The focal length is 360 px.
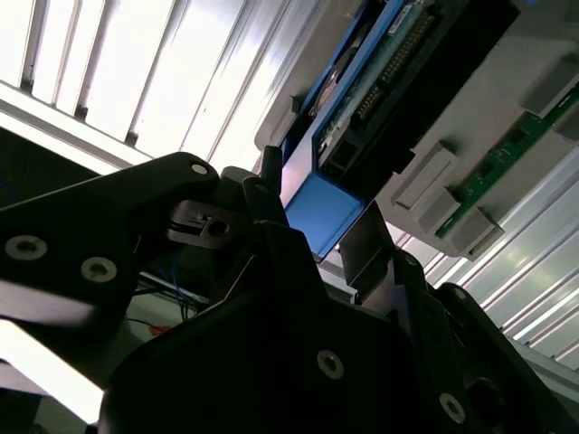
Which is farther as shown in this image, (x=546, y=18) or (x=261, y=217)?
(x=546, y=18)

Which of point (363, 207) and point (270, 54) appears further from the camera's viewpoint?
point (270, 54)

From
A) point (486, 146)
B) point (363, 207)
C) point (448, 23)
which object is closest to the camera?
point (448, 23)

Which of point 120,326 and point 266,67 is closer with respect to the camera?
point 120,326

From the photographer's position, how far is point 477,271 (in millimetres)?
328

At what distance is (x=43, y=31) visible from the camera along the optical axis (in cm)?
23.9

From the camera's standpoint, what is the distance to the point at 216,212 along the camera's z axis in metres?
0.101

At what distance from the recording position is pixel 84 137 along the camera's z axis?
276mm

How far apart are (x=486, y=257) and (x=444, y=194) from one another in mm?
89

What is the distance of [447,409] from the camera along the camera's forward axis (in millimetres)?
66

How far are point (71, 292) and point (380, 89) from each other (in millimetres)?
94

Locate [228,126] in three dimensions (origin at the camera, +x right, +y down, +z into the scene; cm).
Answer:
(-4.5, -6.7, 26.9)

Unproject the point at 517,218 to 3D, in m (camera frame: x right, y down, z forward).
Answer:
(0.192, 0.003, 0.299)

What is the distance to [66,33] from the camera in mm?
239

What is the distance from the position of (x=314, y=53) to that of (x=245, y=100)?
58 millimetres

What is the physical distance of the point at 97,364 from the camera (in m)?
0.062

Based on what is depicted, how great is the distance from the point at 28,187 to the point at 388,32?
1.422m

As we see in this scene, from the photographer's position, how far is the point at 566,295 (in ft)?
1.109

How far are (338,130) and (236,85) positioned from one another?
0.155 m

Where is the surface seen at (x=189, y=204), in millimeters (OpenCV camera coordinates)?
(-27, -3, 98)

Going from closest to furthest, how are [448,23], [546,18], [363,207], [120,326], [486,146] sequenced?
[120,326]
[448,23]
[363,207]
[546,18]
[486,146]

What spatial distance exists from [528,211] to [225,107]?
0.259 meters

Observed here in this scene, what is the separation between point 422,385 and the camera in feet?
0.226
